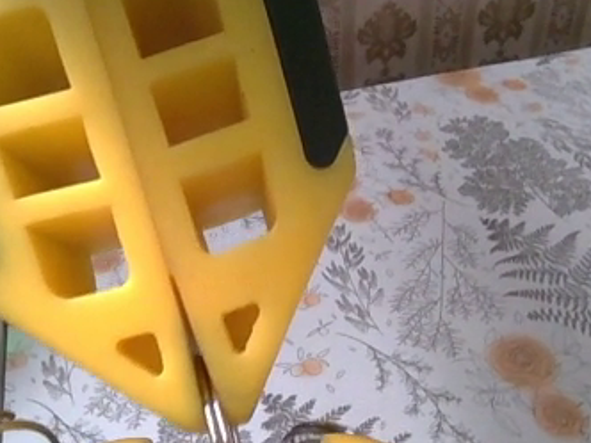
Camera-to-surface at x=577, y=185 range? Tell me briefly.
Maybe 58.1 cm.
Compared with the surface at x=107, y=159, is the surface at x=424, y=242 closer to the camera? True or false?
False
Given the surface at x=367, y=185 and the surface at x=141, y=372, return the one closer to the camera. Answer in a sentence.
That's the surface at x=141, y=372.
